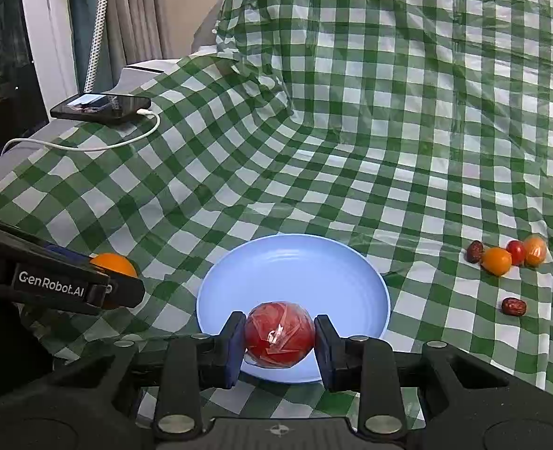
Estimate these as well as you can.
Q1. How far away does the surface at (390, 212) sit from the point where this was shot in meters? Number only.
A1. 0.507

Q2. Depth-wise, which is further back, the surface at (123, 172) or the surface at (131, 74)?
A2. surface at (131, 74)

Q3. How far away does the surface at (537, 132) sit from the point where this was shot in meters? Number only.
A3. 0.516

Q4. distance from camera to the surface at (331, 441) in meters? Number only.
A4. 0.051

Q5. Is the surface at (415, 57) nearer to the point the photo was taken from than the surface at (68, 113)? Answer yes or no.
A5. No.

